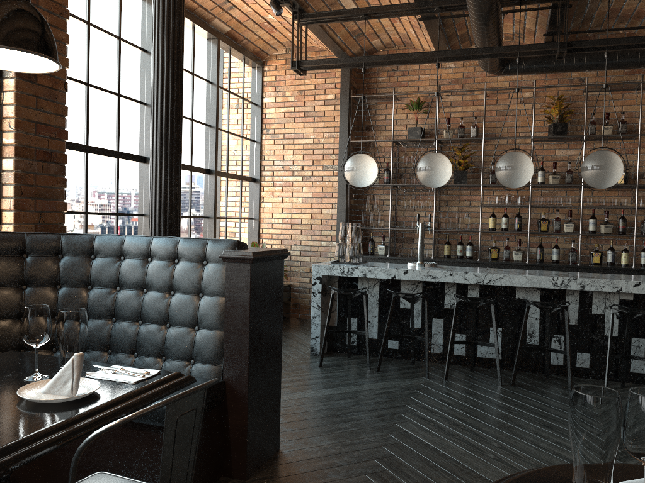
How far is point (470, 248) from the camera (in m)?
7.021
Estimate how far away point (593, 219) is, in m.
6.563
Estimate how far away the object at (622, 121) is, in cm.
647.8
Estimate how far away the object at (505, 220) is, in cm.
694.3
